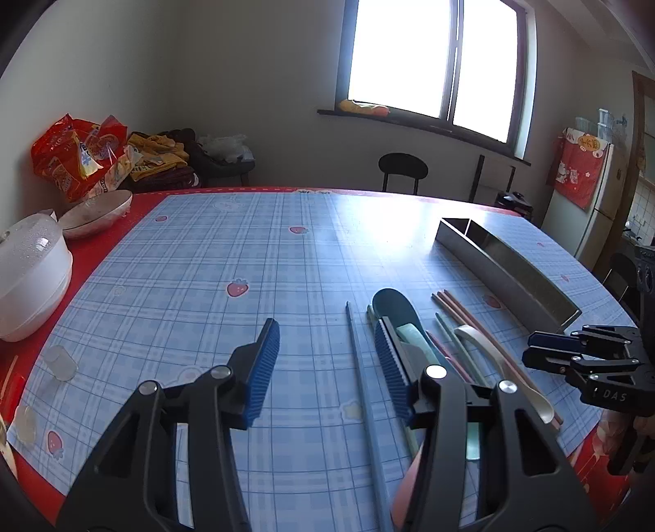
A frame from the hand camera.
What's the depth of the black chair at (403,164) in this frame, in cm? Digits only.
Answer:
110.7
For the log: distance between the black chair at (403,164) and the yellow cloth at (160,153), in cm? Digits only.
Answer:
105.8
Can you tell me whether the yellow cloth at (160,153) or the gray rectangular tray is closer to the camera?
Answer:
gray rectangular tray
